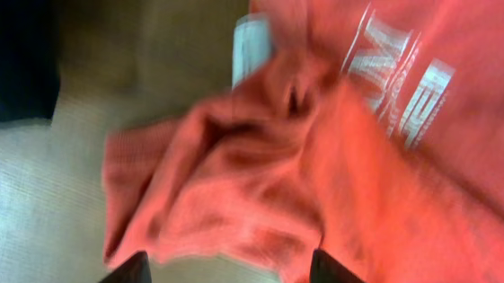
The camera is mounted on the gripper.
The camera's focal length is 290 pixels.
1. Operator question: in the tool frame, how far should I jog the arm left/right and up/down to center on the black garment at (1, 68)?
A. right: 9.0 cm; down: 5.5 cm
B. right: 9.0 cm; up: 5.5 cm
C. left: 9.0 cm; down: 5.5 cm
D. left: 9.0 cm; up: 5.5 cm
D
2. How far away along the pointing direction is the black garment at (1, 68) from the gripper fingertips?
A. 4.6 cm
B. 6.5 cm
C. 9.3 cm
A
